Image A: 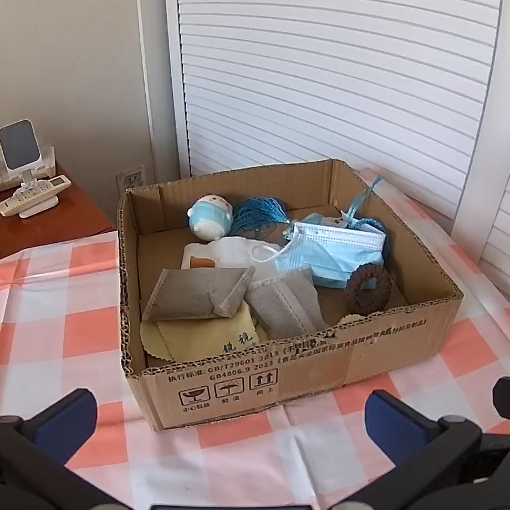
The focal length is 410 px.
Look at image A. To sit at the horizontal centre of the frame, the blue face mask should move left.
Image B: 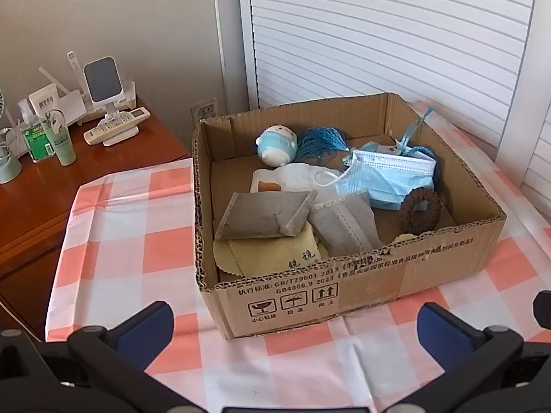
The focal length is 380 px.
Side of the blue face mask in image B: right.
